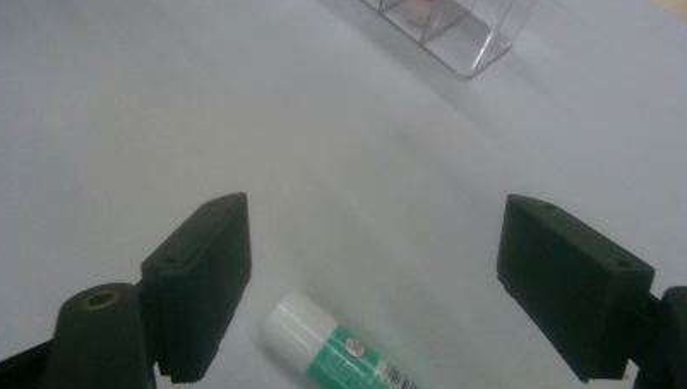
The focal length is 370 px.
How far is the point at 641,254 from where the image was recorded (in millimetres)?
207

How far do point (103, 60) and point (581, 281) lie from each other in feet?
0.92

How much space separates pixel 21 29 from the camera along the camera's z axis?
241 millimetres

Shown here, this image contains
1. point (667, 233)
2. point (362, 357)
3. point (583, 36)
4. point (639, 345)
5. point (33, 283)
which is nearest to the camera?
point (639, 345)

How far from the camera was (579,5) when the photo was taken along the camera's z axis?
300 millimetres

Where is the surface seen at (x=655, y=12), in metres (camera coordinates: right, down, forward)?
(0.255, -0.149, 0.304)

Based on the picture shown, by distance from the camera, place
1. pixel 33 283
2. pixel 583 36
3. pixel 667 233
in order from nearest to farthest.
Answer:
pixel 33 283
pixel 667 233
pixel 583 36

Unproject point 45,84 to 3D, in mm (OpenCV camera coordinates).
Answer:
(-183, -67, 224)

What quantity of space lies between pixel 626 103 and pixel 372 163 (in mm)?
188

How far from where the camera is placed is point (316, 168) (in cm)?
21.5

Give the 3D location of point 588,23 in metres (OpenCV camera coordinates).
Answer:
(0.193, -0.136, 0.292)

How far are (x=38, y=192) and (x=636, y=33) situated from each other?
16.66 inches

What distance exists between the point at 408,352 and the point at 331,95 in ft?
0.51

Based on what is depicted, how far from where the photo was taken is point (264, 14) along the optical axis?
0.874 ft

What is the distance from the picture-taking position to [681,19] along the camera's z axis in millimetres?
303

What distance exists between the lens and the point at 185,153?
21.2cm

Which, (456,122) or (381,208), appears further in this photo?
(456,122)

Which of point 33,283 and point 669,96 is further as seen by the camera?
point 669,96

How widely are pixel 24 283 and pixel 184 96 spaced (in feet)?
0.42

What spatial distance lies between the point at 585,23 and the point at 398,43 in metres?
0.16

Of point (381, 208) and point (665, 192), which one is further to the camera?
point (665, 192)

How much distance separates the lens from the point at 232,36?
0.26 m

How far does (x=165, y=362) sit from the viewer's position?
6.5cm
